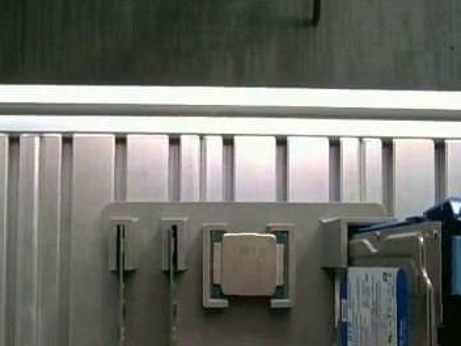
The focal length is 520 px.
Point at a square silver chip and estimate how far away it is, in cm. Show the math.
Pixel: (248, 270)
Endpoints: (214, 264), (278, 264)
Size in pixels = 278 - 214 = 64 px
Physical size ~ 4.5 cm
Depth = focal length * physical size / size in pixels = 520 * 4.5 / 64 = 36.6 cm
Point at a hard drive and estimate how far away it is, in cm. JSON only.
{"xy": [413, 338], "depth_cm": 25.0}
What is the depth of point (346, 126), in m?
0.386
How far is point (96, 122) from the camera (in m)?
0.383
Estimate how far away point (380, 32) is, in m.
1.257
